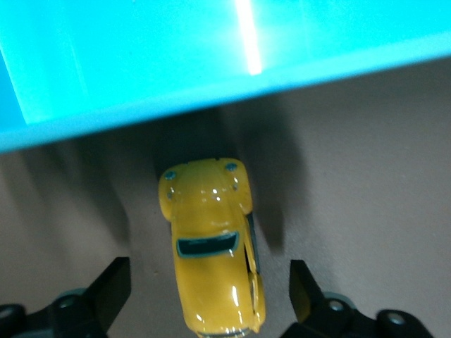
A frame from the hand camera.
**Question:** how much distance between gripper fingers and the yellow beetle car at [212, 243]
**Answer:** 1.8 in.

